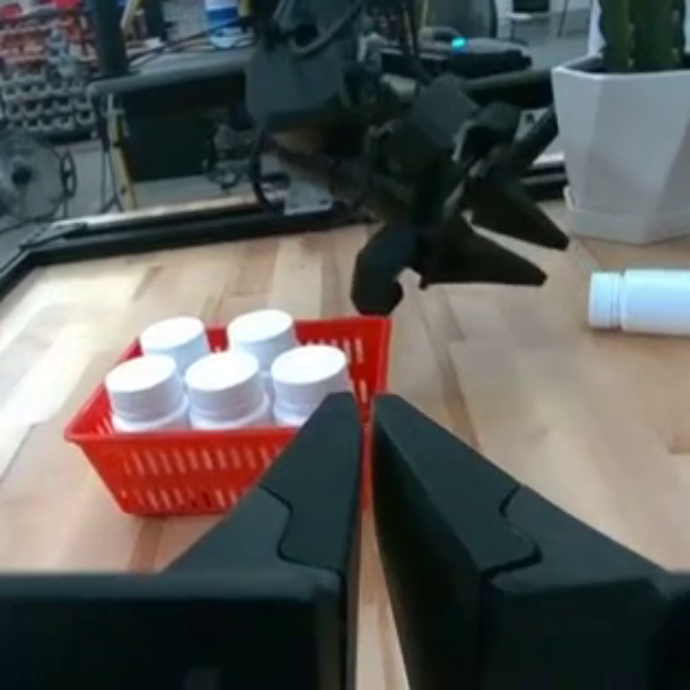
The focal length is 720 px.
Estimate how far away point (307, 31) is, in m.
0.392
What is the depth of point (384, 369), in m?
0.386
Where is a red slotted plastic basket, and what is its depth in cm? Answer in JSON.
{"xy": [173, 472], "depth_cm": 33.5}
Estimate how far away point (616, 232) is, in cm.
57.4
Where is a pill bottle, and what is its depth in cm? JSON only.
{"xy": [309, 373], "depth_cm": 32.2}
